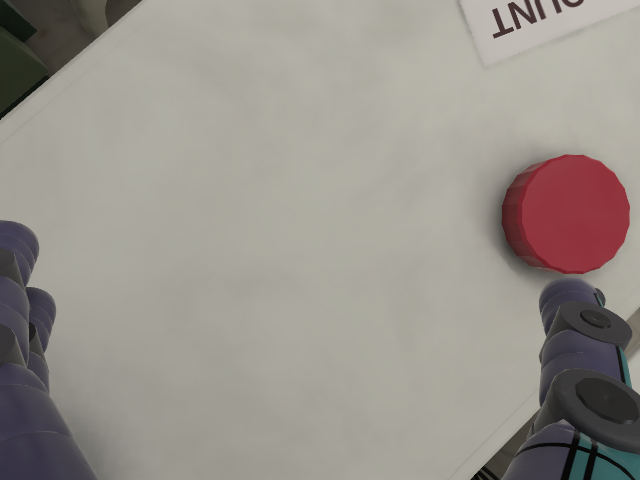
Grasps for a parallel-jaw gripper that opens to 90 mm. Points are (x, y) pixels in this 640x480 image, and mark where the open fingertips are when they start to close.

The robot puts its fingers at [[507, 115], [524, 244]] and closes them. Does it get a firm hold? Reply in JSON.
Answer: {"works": false, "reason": "finger_hits_object"}

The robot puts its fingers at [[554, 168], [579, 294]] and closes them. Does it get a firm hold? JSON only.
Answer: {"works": false, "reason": "finger_hits_object"}

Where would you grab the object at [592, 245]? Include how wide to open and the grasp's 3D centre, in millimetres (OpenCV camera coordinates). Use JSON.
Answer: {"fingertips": [[552, 150], [564, 279]], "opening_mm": 90, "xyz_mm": [166, -17, 295]}

